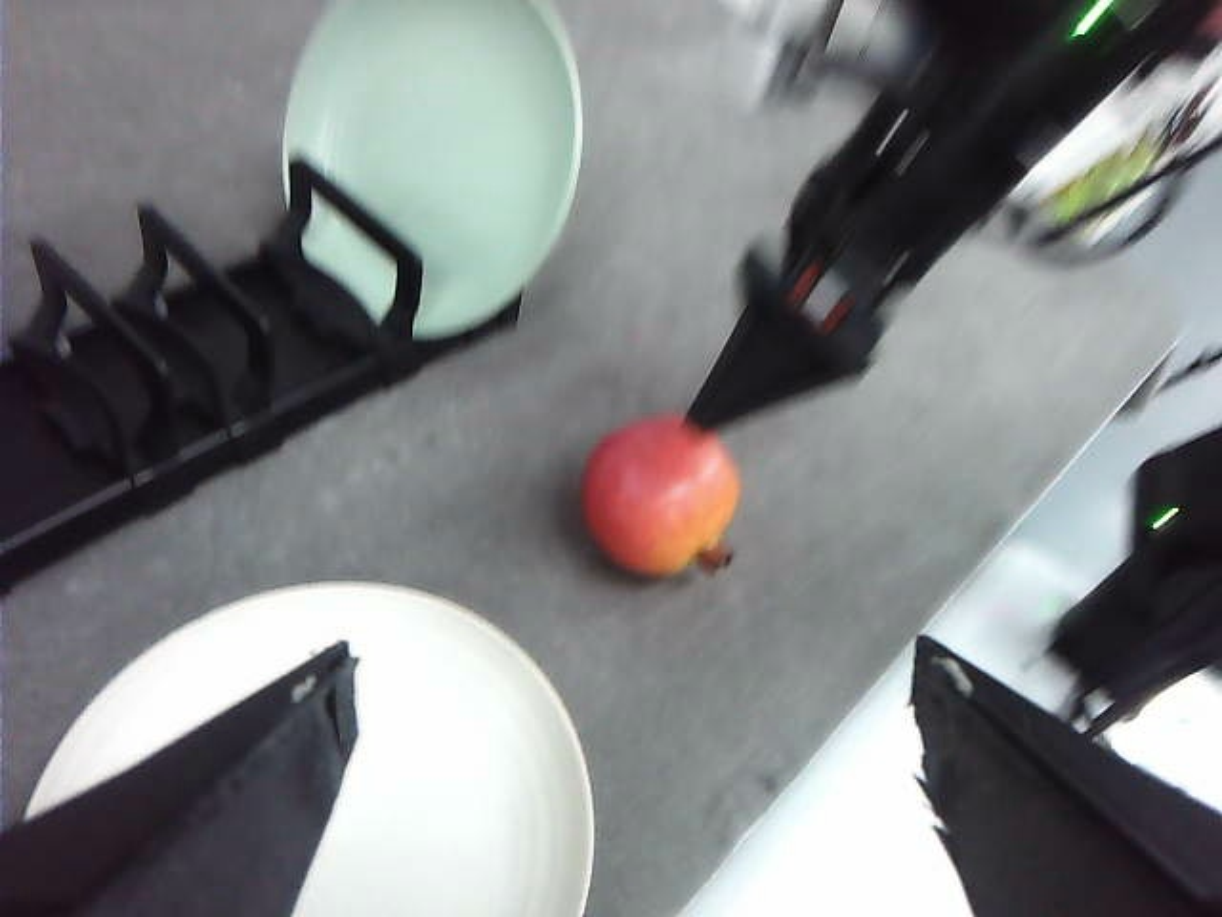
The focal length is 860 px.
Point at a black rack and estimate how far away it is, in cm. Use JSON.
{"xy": [172, 415], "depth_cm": 39.6}
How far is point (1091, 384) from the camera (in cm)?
67.0
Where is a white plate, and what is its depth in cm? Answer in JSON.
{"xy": [464, 810], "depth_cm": 36.4}
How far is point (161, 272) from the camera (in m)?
0.46
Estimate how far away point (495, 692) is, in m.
0.39
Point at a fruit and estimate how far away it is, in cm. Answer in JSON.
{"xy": [659, 486], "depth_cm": 41.8}
